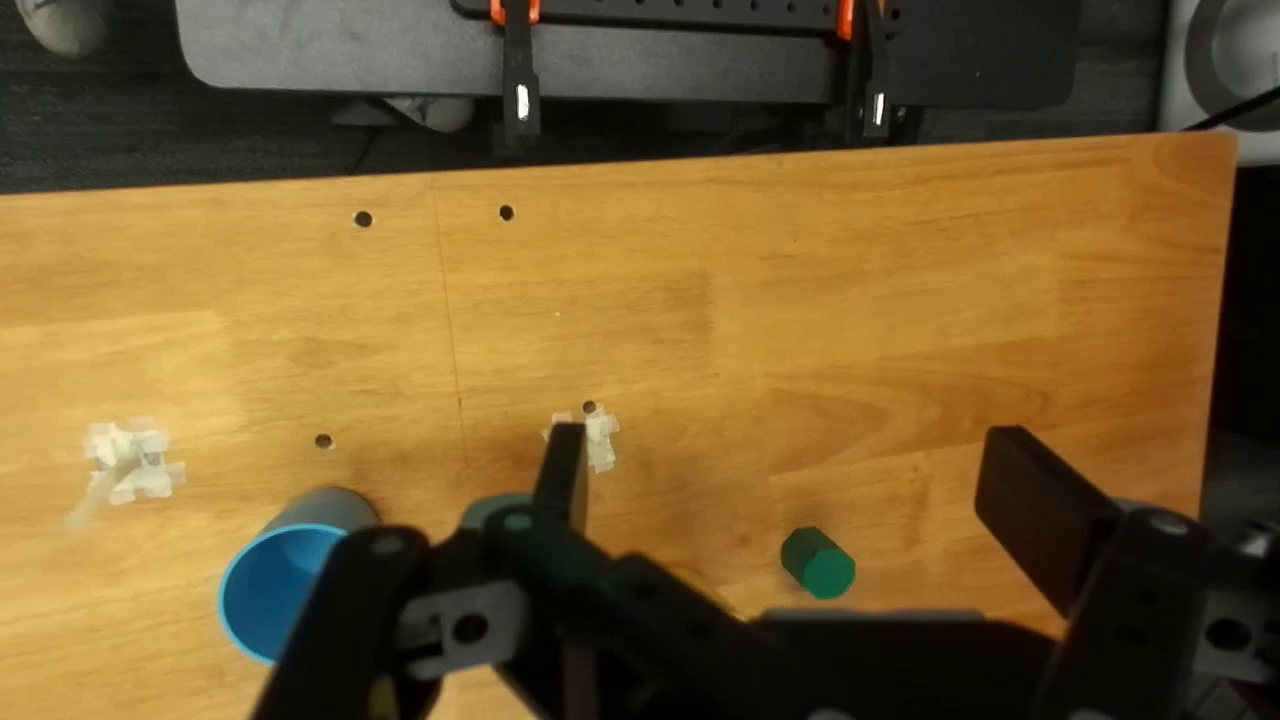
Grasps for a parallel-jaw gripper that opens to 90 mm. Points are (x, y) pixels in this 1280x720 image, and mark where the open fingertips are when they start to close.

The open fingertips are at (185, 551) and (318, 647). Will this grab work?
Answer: Yes

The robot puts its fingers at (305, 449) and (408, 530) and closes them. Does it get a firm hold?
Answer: No

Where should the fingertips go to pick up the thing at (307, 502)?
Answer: [[266, 499], [284, 643]]

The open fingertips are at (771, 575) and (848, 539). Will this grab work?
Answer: Yes

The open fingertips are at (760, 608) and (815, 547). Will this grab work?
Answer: No

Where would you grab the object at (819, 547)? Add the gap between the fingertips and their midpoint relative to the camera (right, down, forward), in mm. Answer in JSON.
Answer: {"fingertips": [[782, 586], [838, 526]], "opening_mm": 58, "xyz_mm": [119, 137, 519]}

